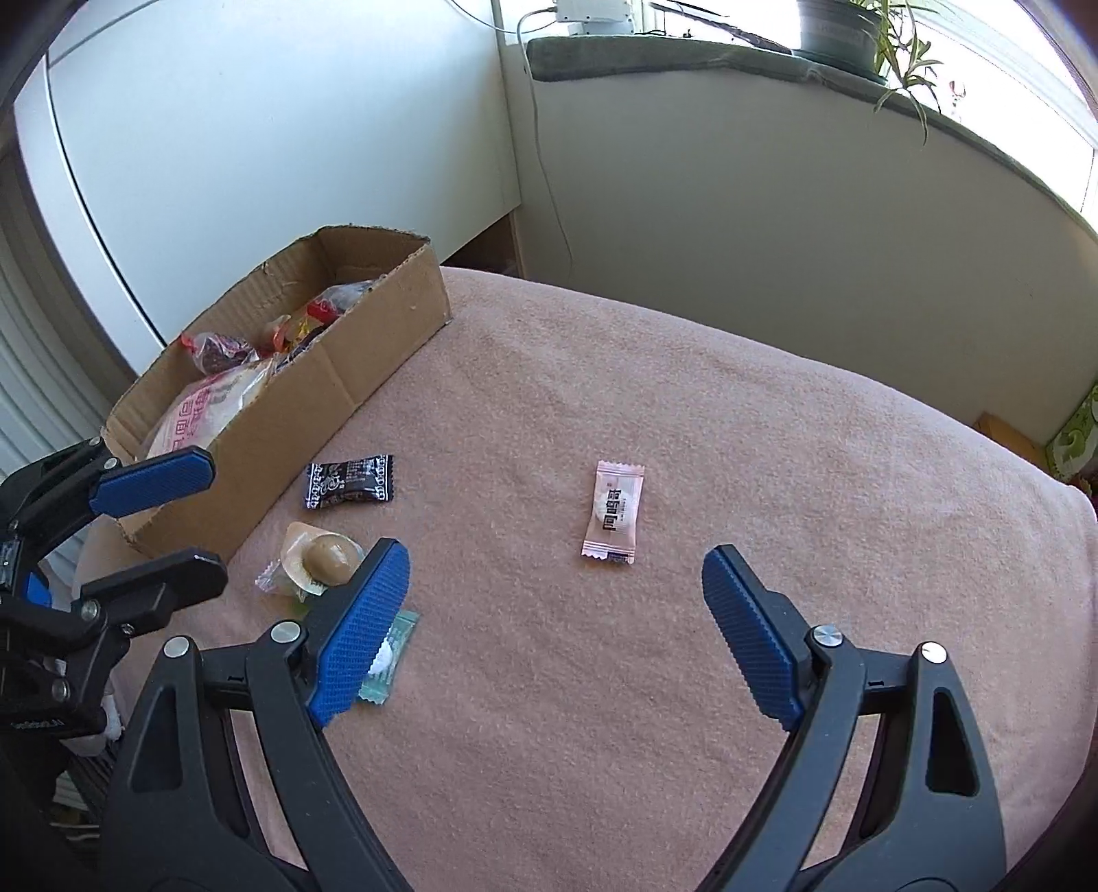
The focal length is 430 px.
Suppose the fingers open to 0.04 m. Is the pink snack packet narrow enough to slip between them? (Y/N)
Y
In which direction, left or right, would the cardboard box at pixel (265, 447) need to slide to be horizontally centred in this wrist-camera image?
right
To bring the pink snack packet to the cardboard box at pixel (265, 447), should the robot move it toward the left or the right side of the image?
left
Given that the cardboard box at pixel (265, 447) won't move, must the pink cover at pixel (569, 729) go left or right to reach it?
left
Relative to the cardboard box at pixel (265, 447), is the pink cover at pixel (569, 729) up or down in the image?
down
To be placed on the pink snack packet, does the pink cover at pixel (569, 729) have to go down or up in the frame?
up
